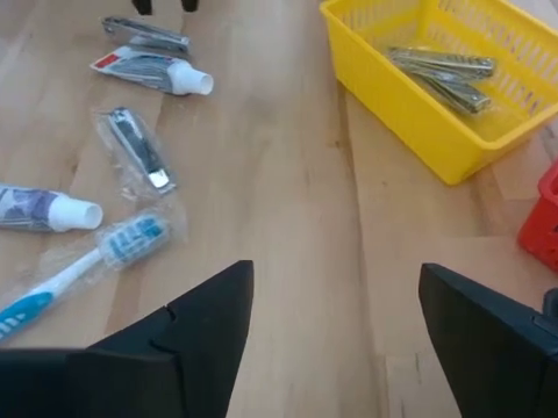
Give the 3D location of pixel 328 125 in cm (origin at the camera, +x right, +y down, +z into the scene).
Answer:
(3.6, -5.9, 26.8)

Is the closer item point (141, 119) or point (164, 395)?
point (164, 395)

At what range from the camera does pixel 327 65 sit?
303mm

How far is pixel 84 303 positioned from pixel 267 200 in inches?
4.58

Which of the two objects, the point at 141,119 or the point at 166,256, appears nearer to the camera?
the point at 166,256

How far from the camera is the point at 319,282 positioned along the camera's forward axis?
8.16 inches

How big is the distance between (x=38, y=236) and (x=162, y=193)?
7.4 centimetres

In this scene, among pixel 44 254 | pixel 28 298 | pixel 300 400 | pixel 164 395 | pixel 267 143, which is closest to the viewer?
pixel 164 395

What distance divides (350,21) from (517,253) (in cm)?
18.9

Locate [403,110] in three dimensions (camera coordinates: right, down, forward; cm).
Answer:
(7.8, -6.1, 23.0)

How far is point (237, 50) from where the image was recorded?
12.58 inches

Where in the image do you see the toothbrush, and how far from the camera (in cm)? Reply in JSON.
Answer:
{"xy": [62, 285], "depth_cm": 20.9}

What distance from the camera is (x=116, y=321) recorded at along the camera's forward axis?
8.02 inches

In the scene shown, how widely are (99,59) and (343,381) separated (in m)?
0.30

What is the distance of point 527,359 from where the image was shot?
6.0 cm

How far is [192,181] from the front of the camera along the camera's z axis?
9.81 inches

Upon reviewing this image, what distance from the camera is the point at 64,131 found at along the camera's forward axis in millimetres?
279

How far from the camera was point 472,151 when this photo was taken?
0.626ft
